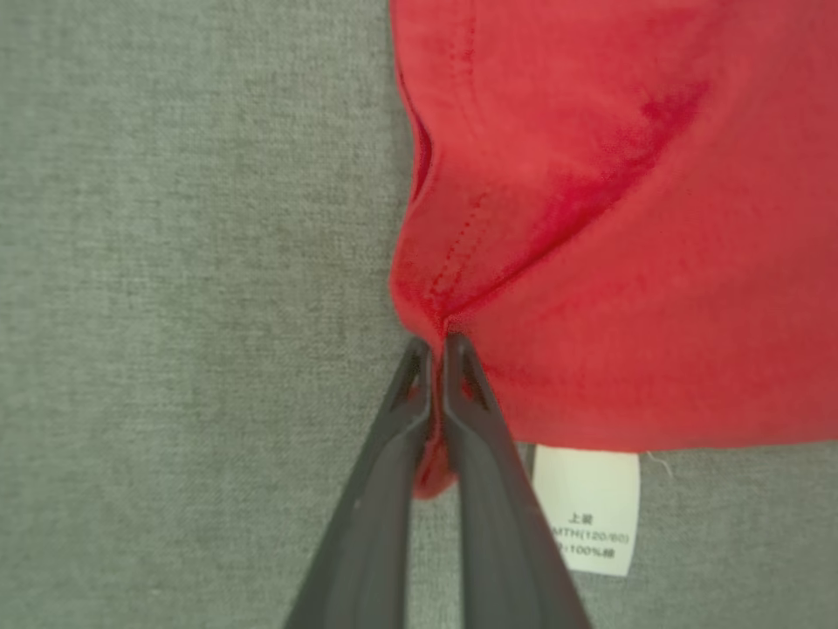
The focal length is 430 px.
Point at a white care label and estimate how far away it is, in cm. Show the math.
Pixel: (587, 511)
Endpoints: (578, 572), (588, 451)
Apparent size = sqrt((588 - 578)**2 + (572 - 451)**2) = 121 px
True size ~ 3.0 cm
Distance from the camera = focal length * true size / apparent size = 430 * 3.0 / 121 = 10.7 cm
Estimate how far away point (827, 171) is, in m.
0.105
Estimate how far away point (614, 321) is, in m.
0.100
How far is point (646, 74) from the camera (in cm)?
9.9
